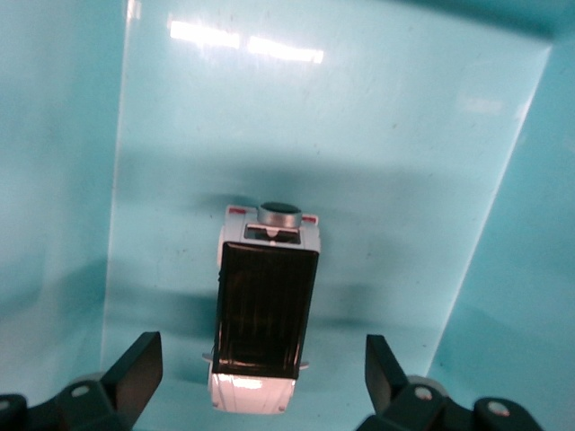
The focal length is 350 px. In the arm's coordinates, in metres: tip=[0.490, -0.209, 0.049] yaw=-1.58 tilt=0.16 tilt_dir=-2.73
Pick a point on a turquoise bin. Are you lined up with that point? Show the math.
Turquoise bin: pixel (411, 121)
Where the gripper would land: (266, 343)
Offset right in the image ≈ 0.083 m
Offset up in the image ≈ 0.100 m
Image right, in the arm's axes = (cos(yaw), sin(yaw)) = (cos(-1.58), sin(-1.58)) = (-0.009, -1.000)
Image up, in the arm's axes = (-sin(yaw), cos(yaw)) = (1.000, -0.009)
Move = offset right × image right + offset up × image up = 0.083 × (-0.009, -1.000) + 0.100 × (1.000, -0.009) = (0.099, -0.084) m
Target = tip + move = (0.490, -0.209) + (0.099, -0.084) = (0.589, -0.293) m
Length of the move = √(0.099² + (-0.084)²) = 0.130 m
Lined up (within 0.02 m)? 0.130 ≥ 0.02, so no
